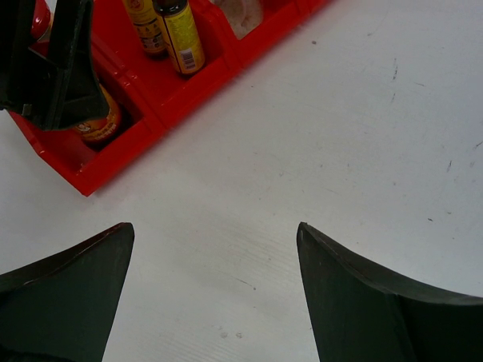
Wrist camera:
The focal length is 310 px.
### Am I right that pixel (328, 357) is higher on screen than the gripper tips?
no

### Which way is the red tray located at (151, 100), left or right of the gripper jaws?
left

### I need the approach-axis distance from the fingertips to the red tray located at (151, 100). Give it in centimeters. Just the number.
22

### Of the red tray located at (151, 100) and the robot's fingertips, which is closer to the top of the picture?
the red tray located at (151, 100)

